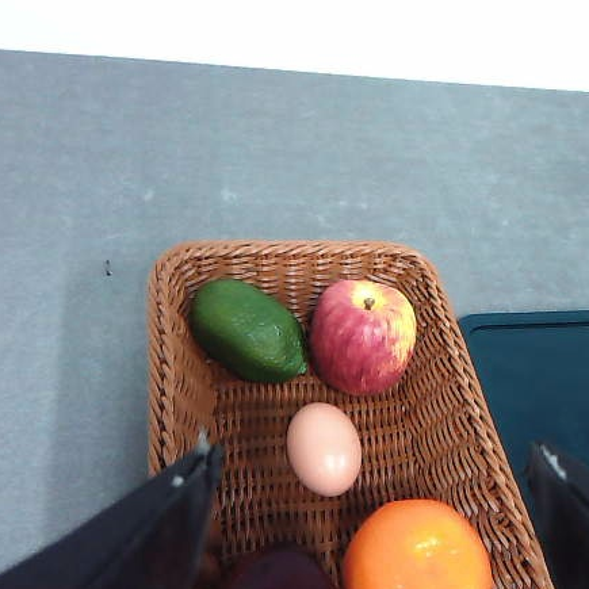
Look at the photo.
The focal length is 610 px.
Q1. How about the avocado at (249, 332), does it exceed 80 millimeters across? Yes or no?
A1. No

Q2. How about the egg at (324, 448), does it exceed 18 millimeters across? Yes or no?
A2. Yes

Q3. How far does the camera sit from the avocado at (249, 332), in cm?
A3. ~38 centimeters

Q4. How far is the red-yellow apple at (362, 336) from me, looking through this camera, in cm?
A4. ~38 centimeters

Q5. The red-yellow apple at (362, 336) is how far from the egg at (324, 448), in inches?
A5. ~3 inches

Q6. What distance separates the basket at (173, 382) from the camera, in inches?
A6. ~14 inches

